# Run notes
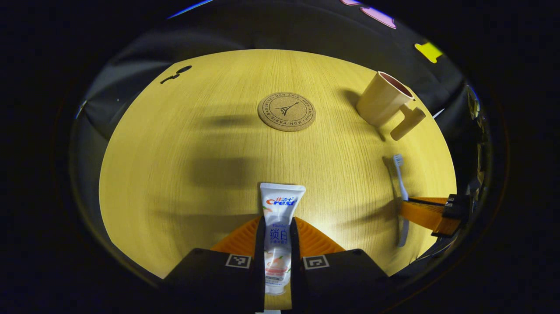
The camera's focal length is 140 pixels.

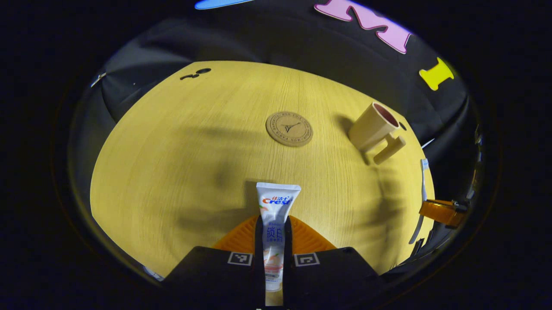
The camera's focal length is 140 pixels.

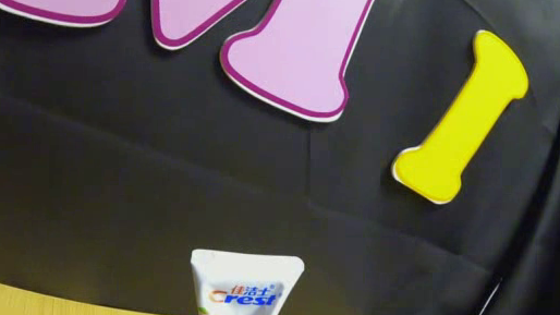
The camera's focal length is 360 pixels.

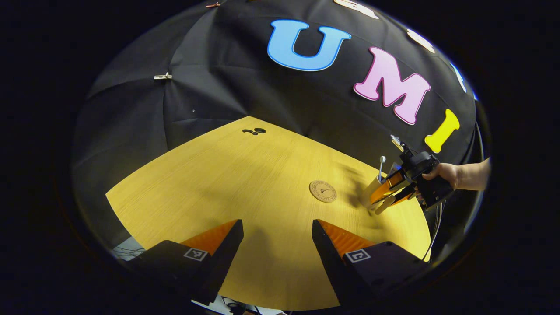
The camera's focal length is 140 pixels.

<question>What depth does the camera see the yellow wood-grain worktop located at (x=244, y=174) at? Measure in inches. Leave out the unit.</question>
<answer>13.6</answer>
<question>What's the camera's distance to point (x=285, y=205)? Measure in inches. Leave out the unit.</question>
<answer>11.9</answer>
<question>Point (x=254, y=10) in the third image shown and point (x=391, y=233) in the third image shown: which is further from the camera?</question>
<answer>point (x=391, y=233) in the third image shown</answer>
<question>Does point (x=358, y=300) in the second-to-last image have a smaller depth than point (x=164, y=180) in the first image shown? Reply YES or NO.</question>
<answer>NO</answer>
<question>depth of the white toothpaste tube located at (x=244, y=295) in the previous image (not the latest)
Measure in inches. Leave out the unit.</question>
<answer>4.9</answer>
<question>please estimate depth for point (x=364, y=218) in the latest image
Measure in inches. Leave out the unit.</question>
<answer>12.7</answer>
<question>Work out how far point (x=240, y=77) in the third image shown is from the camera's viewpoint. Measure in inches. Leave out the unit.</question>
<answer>12.4</answer>
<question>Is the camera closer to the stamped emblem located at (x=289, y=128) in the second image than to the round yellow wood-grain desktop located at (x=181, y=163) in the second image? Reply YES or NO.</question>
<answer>NO</answer>
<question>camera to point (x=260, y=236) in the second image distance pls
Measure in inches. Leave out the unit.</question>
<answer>3.9</answer>
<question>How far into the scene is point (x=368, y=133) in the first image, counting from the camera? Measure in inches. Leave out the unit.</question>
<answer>8.2</answer>
